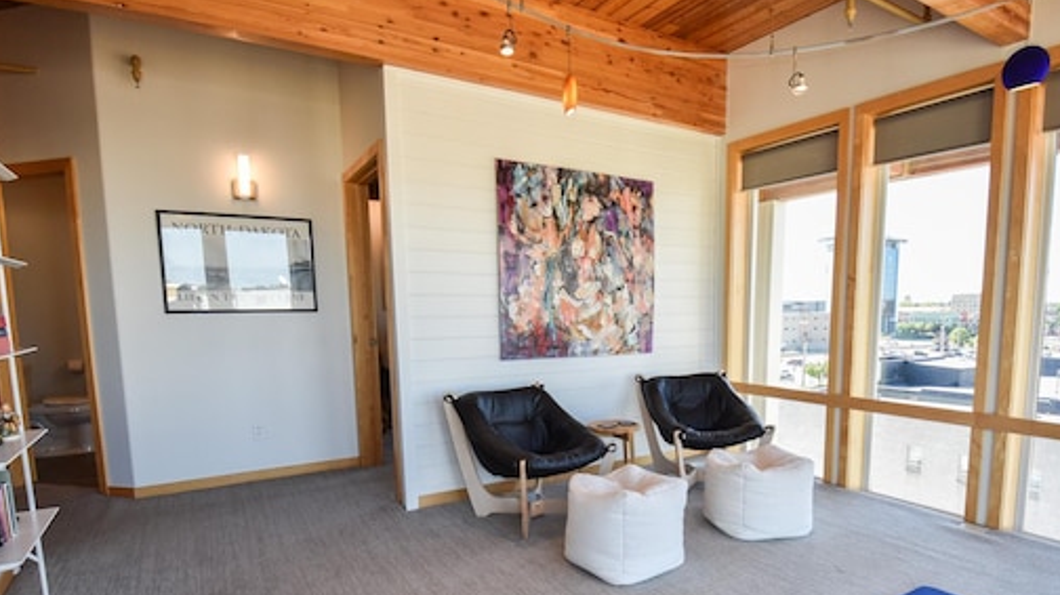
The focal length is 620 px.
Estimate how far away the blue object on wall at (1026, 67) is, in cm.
289.8
